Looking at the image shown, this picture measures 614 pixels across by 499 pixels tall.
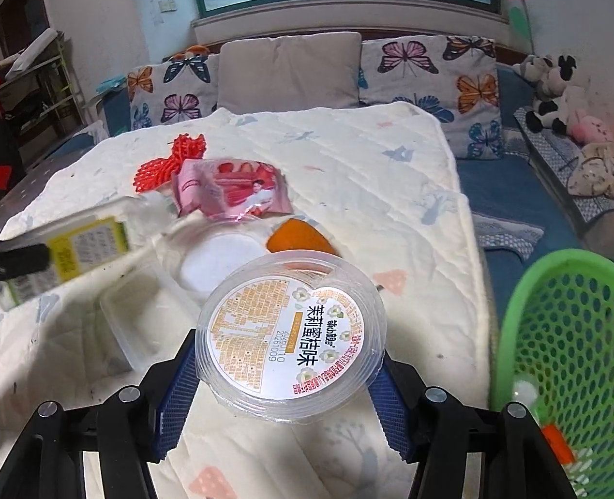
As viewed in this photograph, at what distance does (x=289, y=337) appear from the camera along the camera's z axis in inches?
3.87

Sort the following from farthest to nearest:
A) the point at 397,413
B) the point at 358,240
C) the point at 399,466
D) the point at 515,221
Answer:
the point at 515,221
the point at 358,240
the point at 399,466
the point at 397,413

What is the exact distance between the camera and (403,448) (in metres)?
0.07

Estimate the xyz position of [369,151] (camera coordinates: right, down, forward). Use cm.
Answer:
(8.3, -12.7, 36.7)

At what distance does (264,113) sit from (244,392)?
53.1cm

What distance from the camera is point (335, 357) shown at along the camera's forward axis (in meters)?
0.09

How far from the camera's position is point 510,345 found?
6.14 inches

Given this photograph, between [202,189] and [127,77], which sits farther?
[127,77]

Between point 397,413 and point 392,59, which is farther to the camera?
point 392,59

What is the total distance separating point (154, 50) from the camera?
4.122 feet

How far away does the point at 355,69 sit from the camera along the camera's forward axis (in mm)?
936

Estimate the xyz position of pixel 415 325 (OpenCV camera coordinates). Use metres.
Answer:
(0.073, 0.049, 0.185)

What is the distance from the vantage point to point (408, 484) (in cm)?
11.4

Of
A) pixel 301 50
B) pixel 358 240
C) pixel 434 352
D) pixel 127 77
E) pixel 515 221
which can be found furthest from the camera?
pixel 127 77

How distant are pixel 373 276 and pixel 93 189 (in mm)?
462

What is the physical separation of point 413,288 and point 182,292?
180 millimetres

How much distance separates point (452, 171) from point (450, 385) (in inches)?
10.22

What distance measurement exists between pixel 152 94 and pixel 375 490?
1.45m

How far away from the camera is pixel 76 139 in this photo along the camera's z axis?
4.239 feet

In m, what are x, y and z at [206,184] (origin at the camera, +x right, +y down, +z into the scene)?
(-0.094, -0.063, 0.269)

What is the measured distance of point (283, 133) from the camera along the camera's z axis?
434 millimetres

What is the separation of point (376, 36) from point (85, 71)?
1743 millimetres

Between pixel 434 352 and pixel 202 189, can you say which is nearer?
pixel 434 352
